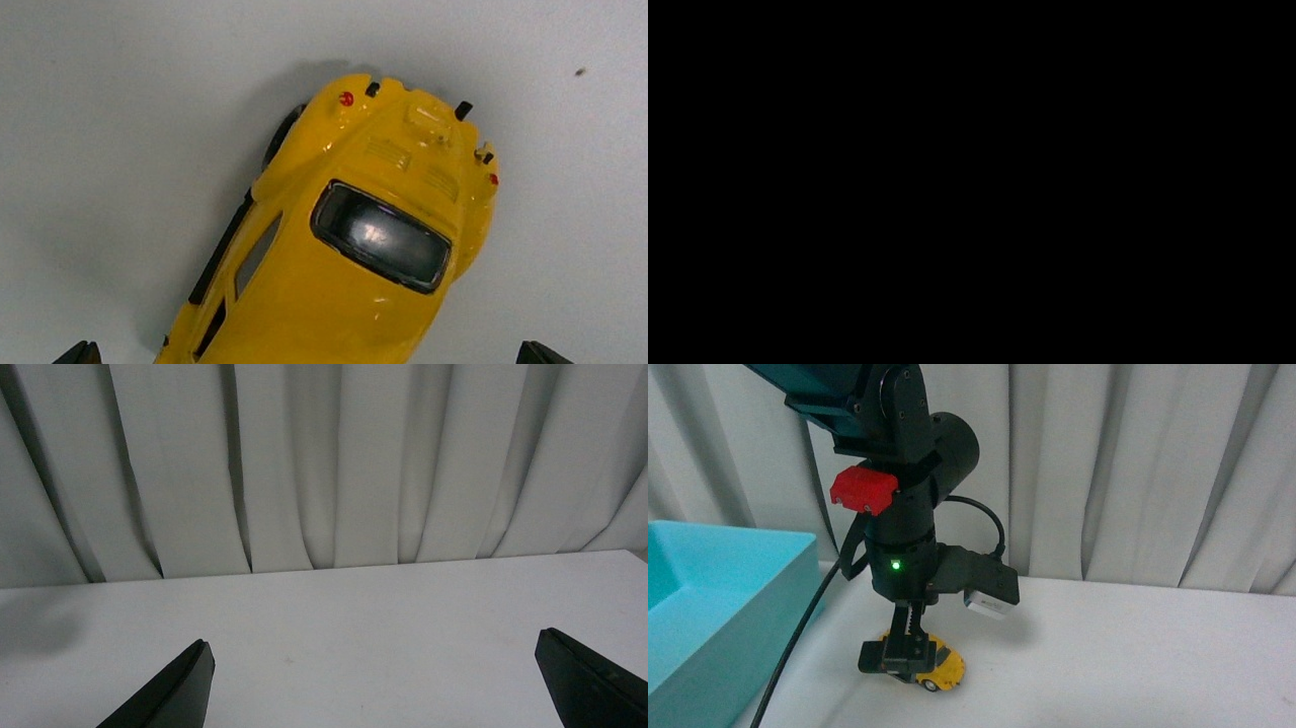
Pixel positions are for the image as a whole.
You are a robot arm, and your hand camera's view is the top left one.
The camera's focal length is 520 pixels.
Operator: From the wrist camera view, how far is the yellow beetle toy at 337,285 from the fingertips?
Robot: approximately 16mm
